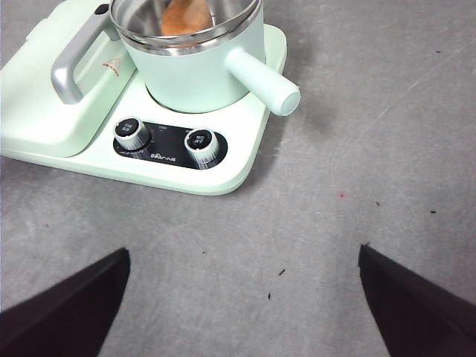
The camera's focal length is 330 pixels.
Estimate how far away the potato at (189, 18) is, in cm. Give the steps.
Physical span ~ 5.3 cm
Edge pixels: (161, 18), (211, 18)
Span in pixels = 211 - 161 = 50 px
Distance from the camera = focal length * physical span / span in pixels = 330 * 5.3 / 50 = 35.0 cm
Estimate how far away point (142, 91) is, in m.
0.41
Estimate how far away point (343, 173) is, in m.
0.38
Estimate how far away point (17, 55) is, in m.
0.45
